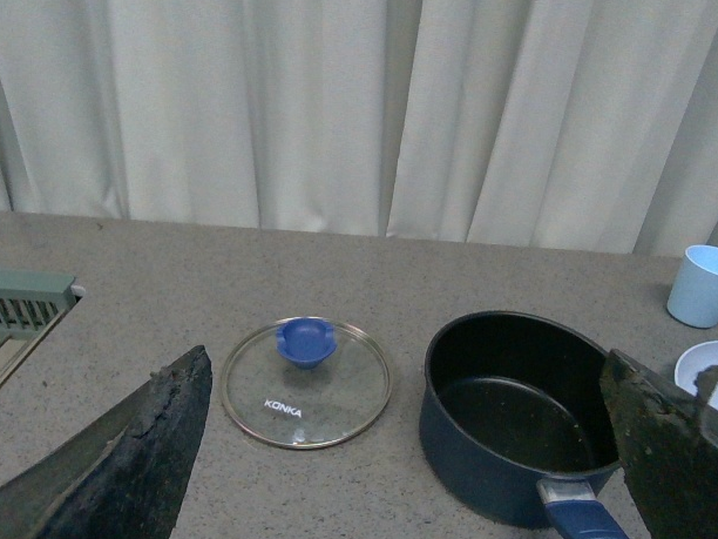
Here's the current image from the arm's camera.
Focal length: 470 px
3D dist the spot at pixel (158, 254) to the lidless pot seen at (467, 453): 0.50 metres
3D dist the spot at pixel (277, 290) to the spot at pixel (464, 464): 0.33 metres
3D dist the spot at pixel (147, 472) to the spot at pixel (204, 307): 0.51 metres
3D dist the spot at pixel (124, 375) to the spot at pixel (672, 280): 0.73 metres
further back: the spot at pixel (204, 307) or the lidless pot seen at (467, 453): The spot at pixel (204, 307)
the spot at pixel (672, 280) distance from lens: 0.68 metres
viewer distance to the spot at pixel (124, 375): 0.46 metres
